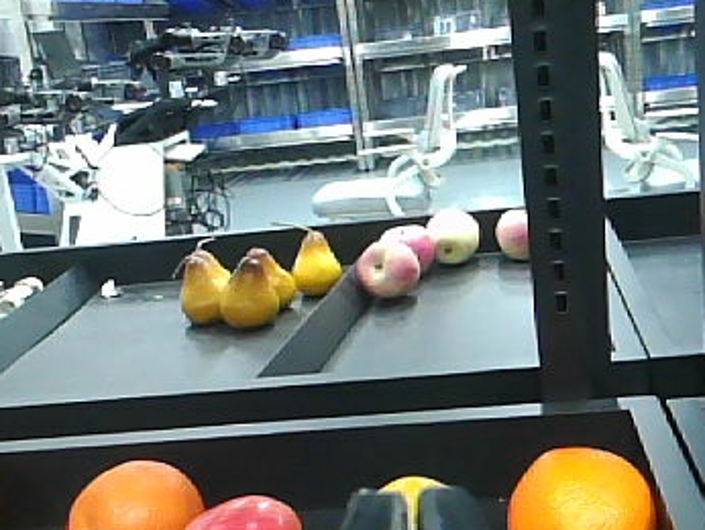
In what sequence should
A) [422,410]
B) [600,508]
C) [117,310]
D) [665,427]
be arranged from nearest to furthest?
[600,508] < [665,427] < [422,410] < [117,310]

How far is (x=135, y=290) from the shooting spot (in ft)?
5.21

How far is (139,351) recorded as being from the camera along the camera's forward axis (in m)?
1.27

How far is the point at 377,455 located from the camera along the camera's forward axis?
0.78 metres

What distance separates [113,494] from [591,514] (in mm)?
318

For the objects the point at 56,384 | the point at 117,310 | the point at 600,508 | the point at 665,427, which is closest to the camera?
the point at 600,508

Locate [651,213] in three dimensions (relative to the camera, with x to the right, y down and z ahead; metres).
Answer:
(0.441, -0.077, 1.482)

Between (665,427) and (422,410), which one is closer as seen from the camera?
(665,427)

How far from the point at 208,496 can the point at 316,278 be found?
615 millimetres

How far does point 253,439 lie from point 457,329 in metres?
0.46

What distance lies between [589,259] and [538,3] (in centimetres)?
18.9

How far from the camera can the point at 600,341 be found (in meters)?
0.77

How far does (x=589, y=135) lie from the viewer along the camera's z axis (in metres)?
0.74

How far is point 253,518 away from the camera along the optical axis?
607 millimetres

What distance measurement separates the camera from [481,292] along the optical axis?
1335 millimetres

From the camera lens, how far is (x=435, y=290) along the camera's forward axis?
137.2 cm

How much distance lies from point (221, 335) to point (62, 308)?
0.31 meters

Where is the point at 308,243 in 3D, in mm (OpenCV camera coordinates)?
(-60, -30, 1423)

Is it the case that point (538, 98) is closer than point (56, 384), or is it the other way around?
point (538, 98)

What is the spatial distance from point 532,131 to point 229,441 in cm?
33.3

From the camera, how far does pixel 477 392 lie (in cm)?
86.6

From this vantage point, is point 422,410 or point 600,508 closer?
point 600,508

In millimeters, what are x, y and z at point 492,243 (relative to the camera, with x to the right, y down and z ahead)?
(210, -32, 1514)
